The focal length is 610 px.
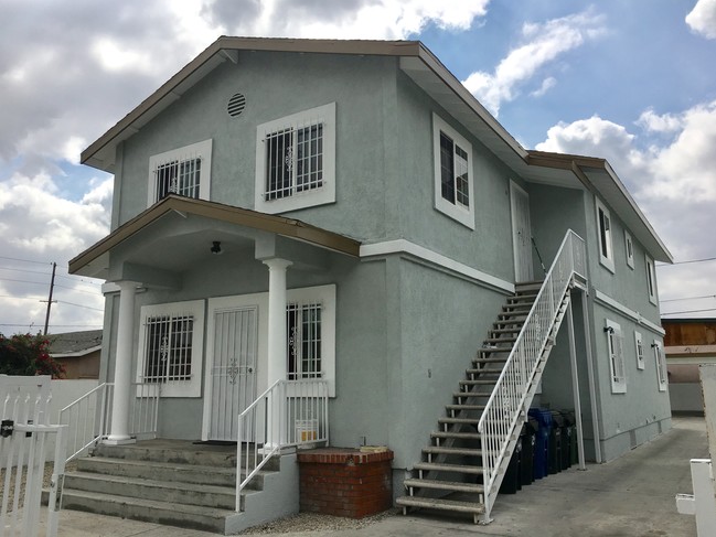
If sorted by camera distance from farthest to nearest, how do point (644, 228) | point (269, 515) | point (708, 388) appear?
1. point (644, 228)
2. point (269, 515)
3. point (708, 388)

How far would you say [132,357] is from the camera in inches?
422

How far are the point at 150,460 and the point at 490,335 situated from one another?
5.91m

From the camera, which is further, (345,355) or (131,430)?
(131,430)

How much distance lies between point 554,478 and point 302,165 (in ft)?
21.9

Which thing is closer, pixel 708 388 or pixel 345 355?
pixel 708 388

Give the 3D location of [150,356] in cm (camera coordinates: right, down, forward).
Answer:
(-361, 153, 1061)

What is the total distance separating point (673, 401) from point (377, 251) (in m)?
25.9

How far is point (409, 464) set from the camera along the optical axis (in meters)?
7.85

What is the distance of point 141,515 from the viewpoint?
7.43m

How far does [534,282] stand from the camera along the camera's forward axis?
1214 cm

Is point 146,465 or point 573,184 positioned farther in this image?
point 573,184

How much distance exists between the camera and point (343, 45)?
884cm

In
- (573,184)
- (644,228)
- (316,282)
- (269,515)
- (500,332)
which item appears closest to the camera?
(269,515)

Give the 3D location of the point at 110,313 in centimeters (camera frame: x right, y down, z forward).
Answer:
(-463, 85, 1143)

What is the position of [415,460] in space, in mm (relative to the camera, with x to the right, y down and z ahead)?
(755, 2526, 8033)

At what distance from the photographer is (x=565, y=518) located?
7.34m

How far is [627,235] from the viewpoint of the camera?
56.6 feet

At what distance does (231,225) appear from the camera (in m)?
8.15

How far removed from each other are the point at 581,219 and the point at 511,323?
3373 mm

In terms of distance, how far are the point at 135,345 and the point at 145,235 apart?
2.78 m

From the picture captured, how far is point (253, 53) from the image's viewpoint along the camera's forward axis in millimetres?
10467

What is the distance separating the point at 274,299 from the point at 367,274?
135cm
